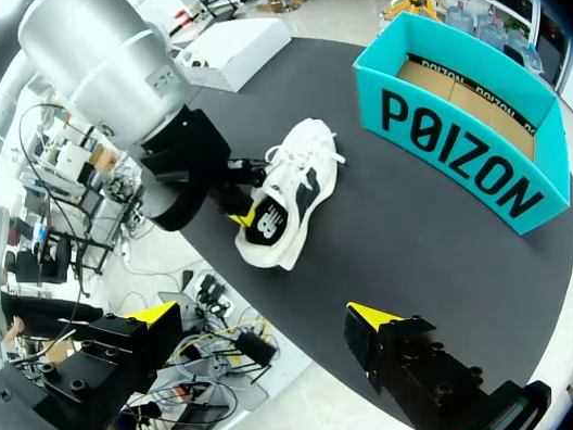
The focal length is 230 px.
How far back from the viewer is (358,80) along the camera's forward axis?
0.317m

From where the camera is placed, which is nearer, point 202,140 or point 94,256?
point 202,140

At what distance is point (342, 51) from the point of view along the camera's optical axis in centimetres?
52.5

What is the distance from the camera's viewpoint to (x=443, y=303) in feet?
0.951

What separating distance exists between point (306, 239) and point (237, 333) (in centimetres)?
87.7

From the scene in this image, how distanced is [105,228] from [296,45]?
207.9 centimetres

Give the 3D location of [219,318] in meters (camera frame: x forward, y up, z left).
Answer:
(1.073, -0.538, 0.339)

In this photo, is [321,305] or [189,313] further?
[189,313]

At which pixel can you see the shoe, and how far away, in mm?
[290,187], 337 mm

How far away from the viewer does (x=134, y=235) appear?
1679 millimetres

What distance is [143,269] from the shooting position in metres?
1.526

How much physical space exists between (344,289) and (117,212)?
2.064 metres

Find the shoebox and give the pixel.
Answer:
(458, 154)

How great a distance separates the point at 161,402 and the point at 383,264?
4.101ft

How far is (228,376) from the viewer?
85.1cm

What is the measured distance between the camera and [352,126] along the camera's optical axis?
43.9 centimetres

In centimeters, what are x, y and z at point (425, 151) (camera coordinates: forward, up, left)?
(34.2, 11.3, -24.8)

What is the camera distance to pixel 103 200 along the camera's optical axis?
1.516 metres

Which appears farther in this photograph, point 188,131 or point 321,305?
point 321,305
